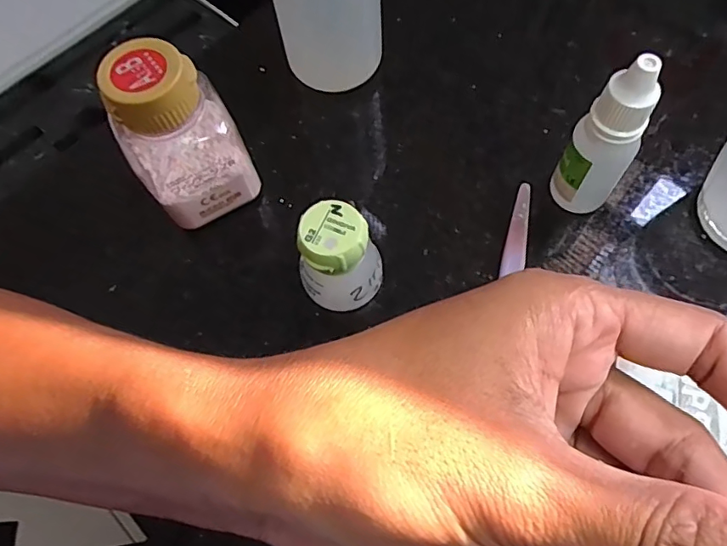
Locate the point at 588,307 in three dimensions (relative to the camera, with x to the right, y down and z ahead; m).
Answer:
(0.055, 0.008, 0.127)

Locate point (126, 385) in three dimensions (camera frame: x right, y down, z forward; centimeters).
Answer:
(-5.7, 2.7, 13.0)

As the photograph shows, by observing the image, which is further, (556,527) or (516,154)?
(516,154)

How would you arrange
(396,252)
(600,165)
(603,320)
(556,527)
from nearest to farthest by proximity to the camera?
(556,527)
(603,320)
(600,165)
(396,252)

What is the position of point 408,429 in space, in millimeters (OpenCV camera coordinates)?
(9, 32, 106)

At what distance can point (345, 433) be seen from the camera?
0.107 metres

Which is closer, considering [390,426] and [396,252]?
[390,426]

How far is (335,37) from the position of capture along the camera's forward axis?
23.3 cm

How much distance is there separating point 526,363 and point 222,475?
0.238ft

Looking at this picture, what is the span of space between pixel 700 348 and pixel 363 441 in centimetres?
8.6

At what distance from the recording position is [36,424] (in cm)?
14.1

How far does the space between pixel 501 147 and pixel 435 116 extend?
0.036 metres

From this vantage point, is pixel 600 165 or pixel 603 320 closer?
pixel 603 320

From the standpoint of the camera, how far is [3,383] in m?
0.149

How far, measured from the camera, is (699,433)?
12.3cm

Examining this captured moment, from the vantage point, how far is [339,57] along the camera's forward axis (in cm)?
24.1

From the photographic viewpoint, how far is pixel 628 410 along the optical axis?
13.0 cm

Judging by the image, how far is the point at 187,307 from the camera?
25.4 cm

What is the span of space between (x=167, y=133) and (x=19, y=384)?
92 millimetres

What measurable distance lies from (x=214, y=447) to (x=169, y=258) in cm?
14.2

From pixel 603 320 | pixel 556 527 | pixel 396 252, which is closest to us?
pixel 556 527

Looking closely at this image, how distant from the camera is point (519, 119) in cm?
24.9

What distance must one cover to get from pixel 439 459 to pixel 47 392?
10.6 cm
